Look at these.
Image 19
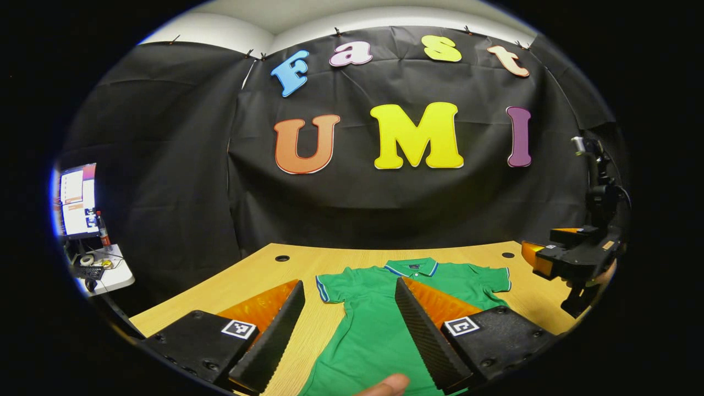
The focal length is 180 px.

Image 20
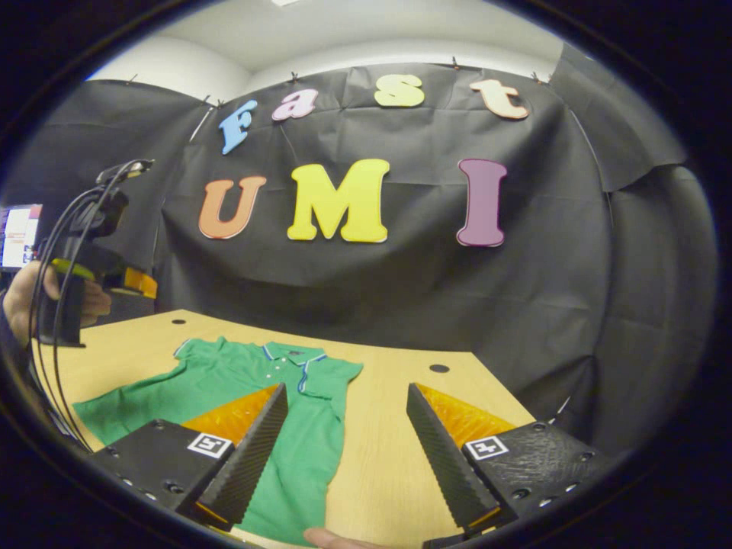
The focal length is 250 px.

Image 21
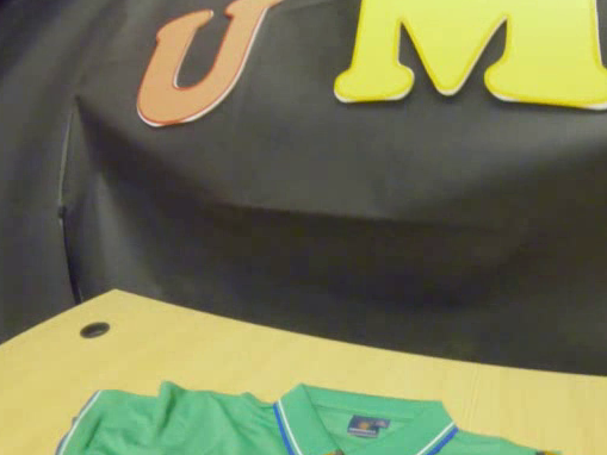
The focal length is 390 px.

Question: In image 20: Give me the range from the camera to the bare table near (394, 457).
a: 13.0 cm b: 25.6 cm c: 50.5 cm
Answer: b

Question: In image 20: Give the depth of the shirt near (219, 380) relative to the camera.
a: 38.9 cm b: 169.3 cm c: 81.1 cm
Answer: a

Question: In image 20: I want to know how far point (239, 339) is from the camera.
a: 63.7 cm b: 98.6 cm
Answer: a

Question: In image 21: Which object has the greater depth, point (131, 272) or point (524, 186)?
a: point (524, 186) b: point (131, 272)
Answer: b

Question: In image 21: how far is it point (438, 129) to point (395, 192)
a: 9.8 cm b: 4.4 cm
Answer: a

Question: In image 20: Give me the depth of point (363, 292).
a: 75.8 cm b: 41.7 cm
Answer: a

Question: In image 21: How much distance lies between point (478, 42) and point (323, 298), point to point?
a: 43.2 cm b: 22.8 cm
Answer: a

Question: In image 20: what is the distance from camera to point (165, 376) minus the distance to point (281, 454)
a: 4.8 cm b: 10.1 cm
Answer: b

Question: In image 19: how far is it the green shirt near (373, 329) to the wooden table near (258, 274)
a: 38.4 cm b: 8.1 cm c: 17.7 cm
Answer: a

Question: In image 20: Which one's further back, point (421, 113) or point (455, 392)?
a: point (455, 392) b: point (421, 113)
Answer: b

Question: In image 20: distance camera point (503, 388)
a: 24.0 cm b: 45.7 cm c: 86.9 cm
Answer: b

